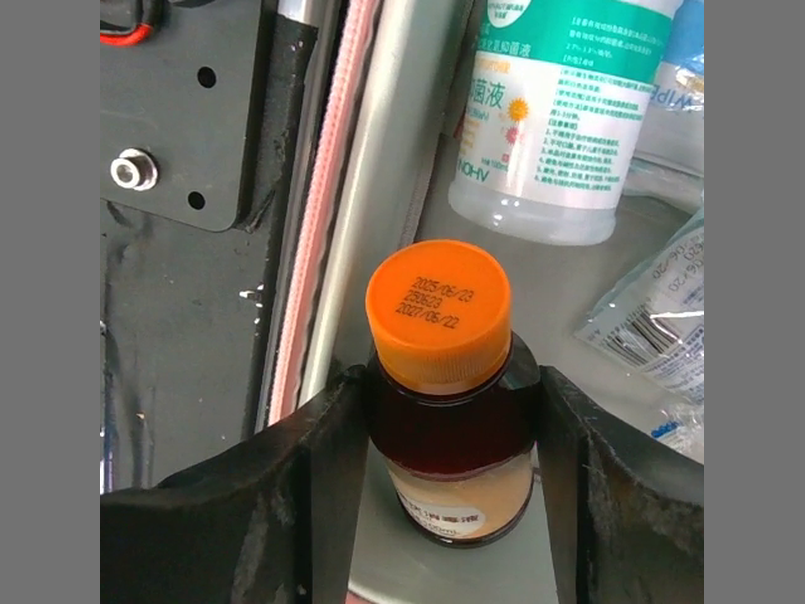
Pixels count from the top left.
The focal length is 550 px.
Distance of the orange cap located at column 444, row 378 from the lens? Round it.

Approximately 0.11 metres.

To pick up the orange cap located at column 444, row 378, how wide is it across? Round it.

0.03 metres wide.

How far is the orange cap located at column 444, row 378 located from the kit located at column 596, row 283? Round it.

Estimated: 0.10 metres.

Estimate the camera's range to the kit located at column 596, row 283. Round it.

The camera is 0.19 metres from the kit located at column 596, row 283.

